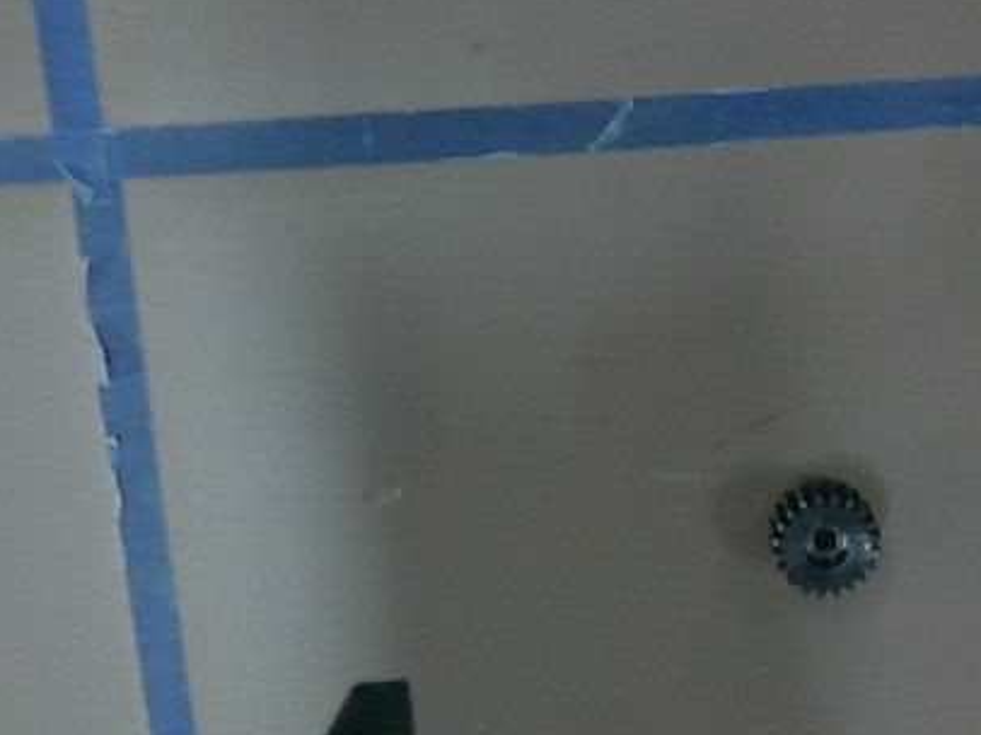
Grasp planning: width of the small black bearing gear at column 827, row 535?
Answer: 2.2 centimetres
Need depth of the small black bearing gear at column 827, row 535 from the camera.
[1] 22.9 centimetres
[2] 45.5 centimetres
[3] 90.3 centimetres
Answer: [1] 22.9 centimetres
